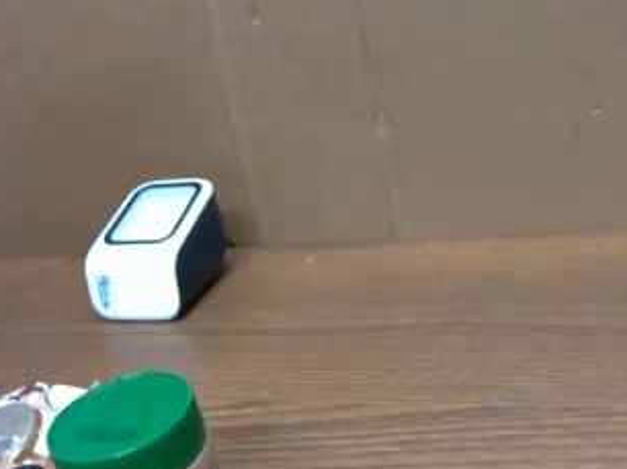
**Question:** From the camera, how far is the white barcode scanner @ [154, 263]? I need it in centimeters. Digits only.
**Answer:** 56

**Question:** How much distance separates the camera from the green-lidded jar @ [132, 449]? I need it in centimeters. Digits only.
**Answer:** 28

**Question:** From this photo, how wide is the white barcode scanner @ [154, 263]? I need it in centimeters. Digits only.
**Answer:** 11

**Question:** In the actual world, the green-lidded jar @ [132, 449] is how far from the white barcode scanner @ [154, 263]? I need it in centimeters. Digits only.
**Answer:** 30

